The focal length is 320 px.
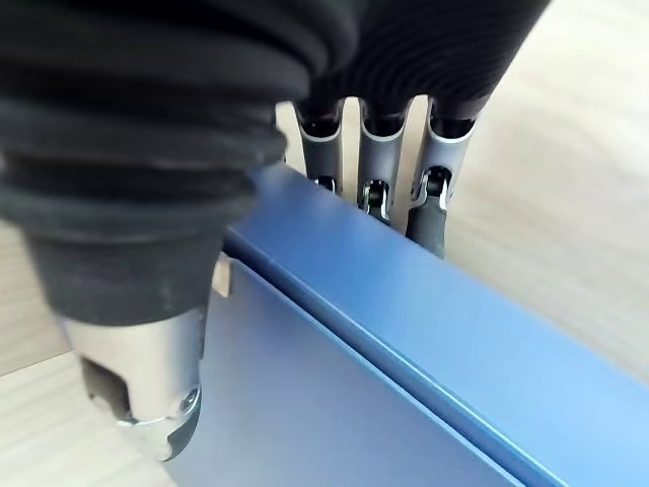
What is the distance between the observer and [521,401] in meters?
0.077

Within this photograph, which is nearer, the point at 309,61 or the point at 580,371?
the point at 309,61

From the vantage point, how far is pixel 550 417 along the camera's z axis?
0.075 meters

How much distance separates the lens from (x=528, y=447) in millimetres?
70

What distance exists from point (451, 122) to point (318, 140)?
50 mm

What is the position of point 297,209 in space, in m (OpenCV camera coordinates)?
(-0.004, -0.016, 0.105)

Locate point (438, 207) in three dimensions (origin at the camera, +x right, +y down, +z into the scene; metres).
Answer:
(0.053, -0.021, 0.130)

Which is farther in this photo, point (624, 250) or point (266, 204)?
point (624, 250)

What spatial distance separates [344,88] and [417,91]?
0.064 feet

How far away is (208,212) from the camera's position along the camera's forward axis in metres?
0.057

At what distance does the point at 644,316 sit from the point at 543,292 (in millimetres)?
35

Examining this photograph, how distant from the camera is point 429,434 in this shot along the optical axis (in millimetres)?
78

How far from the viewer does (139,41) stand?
0.126 ft

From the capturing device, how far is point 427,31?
0.062m

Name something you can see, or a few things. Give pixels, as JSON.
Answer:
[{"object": "blue folder", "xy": [406, 346]}]

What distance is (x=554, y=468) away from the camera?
67mm

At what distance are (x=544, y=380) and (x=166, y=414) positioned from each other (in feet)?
0.309

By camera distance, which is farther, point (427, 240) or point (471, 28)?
point (427, 240)
